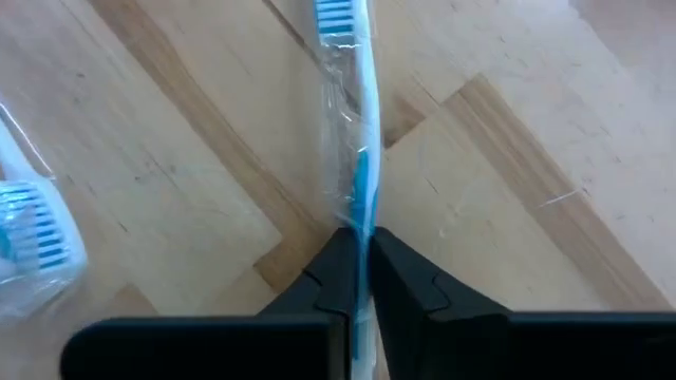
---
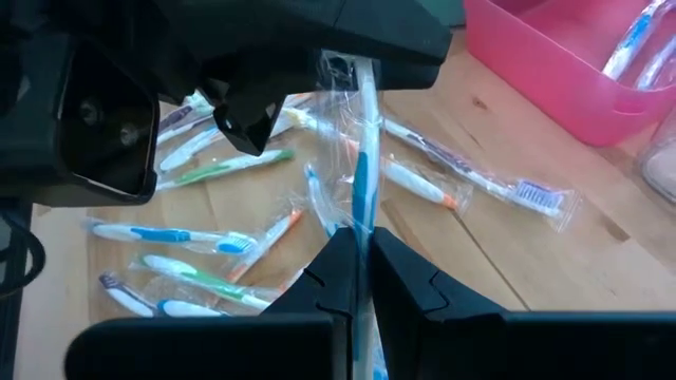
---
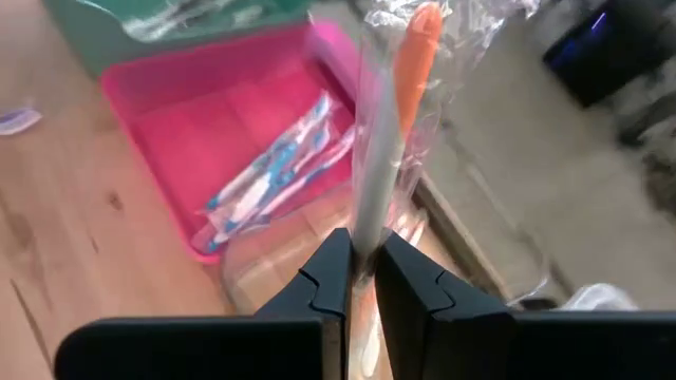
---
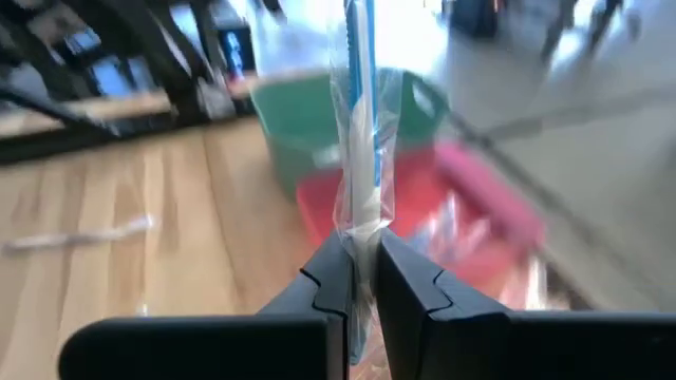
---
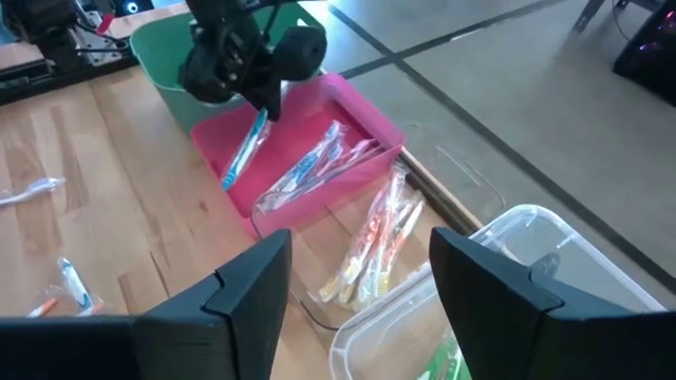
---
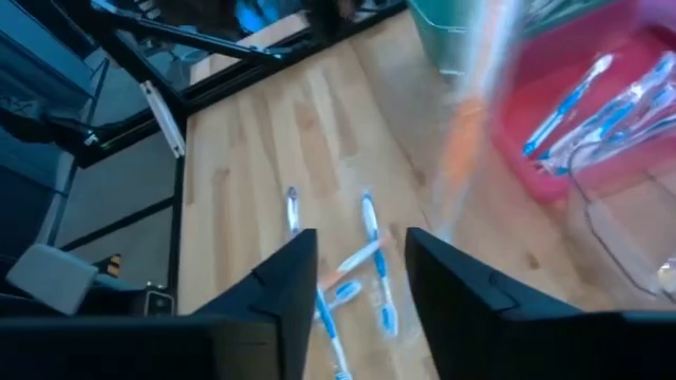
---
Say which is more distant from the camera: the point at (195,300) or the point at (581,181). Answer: It would be the point at (195,300).
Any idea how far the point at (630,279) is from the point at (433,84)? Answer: Just about 345 millimetres.
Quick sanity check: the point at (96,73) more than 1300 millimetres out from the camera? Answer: Yes
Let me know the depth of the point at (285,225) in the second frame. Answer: It's about 280 millimetres away.
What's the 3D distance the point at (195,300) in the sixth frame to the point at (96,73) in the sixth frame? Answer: My estimate is 3566 millimetres.
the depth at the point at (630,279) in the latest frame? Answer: 316 millimetres or so.
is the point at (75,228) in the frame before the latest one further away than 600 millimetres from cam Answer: No
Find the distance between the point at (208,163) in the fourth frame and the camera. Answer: It's about 576 millimetres away.
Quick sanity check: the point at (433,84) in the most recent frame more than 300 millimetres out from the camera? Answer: Yes
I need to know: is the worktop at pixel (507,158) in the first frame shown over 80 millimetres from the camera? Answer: Yes
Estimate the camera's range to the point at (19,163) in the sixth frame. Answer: It's 2212 millimetres away.
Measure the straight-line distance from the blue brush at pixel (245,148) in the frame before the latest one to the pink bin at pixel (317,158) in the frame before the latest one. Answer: roughly 123 millimetres
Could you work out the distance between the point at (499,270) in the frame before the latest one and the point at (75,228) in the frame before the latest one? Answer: Around 537 millimetres.
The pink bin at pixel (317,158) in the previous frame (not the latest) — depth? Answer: 515 millimetres, roughly.
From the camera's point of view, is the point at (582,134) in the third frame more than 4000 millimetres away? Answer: No
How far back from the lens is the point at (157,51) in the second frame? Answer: It's about 120 millimetres away.
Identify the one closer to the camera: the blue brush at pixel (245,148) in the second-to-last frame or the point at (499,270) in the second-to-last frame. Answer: The nearer one is the point at (499,270) in the second-to-last frame.
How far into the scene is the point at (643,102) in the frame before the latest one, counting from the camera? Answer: About 2009 millimetres from the camera.
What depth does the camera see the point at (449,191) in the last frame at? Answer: Estimated at 427 millimetres.
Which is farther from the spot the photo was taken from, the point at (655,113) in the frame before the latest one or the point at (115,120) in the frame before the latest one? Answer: The point at (655,113) in the frame before the latest one is farther.
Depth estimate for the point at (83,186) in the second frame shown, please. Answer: I'd estimate 101 millimetres.
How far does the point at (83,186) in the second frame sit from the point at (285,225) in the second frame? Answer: About 185 millimetres, straight-line.
